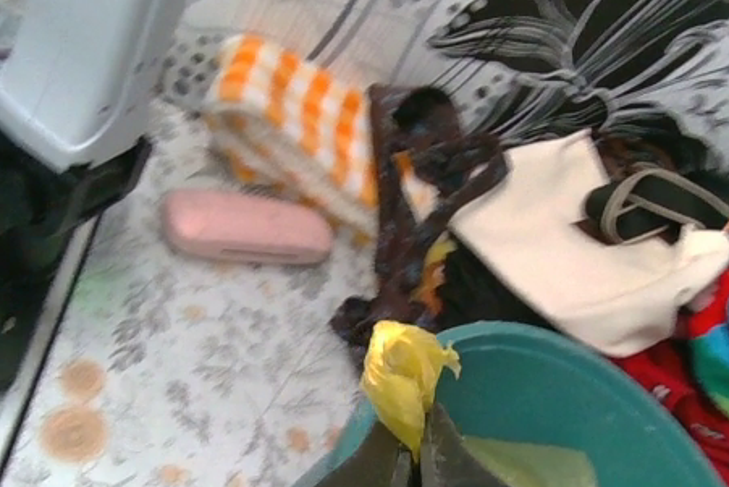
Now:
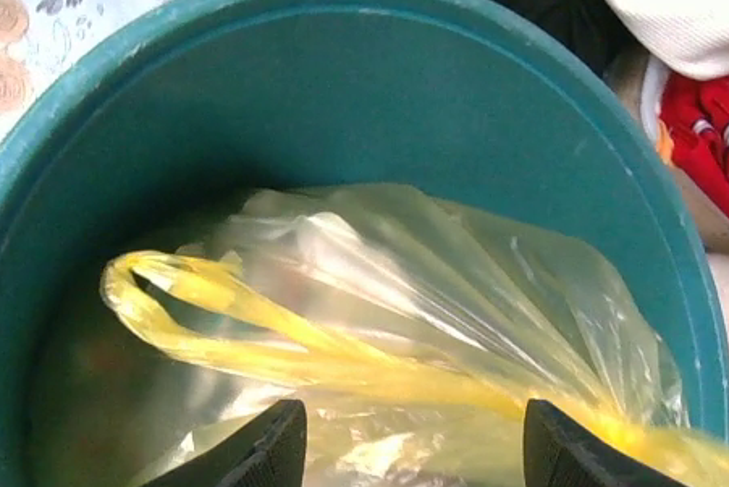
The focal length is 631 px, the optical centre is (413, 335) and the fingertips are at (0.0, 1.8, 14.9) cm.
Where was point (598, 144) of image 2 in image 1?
[624, 414]
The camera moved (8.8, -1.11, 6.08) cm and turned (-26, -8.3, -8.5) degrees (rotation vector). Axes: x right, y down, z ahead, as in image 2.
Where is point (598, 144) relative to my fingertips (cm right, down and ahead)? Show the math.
Same point in image 1: (624, 414)
Lens distortion: small
Without the rotation = (624, 414) rotated by (26, 8.3, 8.5) degrees = (750, 158)
Disparity in x = 750 - 598 = 152 px
Pixels from centre = 750 - 413 = 337 px
Depth = (focal length * move right - pixels from centre * move ahead) / disparity = (631 * 8.8 - 337 * 6.08) / 152 = (5552.8 - 2048.96) / 152 = 3503.84 / 152 = 23.1 cm
Right of the camera = (x - centre x) * depth / focal length = (598 - 413) * 23.1 / 631 = 6.8 cm
Down from the camera = (y - centre y) * depth / focal length = (144 - 335) * 23.1 / 631 = -7.0 cm
Offset = (right, down, depth) - fingertips = (6.8, -7.0, 23.1) - (0.0, 1.8, 14.9) = (6.8, -8.8, 8.2) cm
Would closing now pinch that exact spot? no
